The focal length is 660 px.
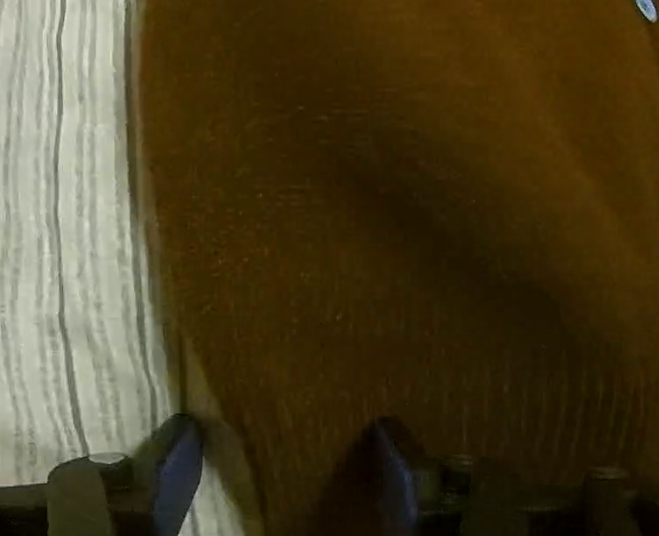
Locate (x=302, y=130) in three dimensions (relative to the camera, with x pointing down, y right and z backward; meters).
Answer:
(-0.032, -0.006, -0.152)

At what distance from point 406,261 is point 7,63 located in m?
0.107

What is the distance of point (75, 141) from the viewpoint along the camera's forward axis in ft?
0.474

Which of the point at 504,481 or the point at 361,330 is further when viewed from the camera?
the point at 361,330

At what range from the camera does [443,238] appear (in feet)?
0.518

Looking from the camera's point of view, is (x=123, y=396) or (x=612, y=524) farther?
(x=123, y=396)

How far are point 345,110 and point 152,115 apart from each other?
45mm

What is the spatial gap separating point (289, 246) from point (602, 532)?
9.1cm

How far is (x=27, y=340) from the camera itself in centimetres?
13.1

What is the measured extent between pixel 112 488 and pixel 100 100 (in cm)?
9.4

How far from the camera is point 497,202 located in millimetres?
158

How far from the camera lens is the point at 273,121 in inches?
5.91

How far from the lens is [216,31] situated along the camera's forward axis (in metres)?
0.151

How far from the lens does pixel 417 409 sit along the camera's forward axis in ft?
0.499

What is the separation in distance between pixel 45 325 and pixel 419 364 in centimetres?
8.5

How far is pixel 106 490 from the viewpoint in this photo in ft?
0.303

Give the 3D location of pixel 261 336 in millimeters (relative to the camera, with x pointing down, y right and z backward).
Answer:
(15, -15, -141)

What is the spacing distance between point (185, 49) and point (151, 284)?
56 mm

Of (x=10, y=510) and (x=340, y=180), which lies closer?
(x=10, y=510)

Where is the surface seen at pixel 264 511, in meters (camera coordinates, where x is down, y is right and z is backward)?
(0.054, -0.014, -0.140)

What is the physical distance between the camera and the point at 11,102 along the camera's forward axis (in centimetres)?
13.9
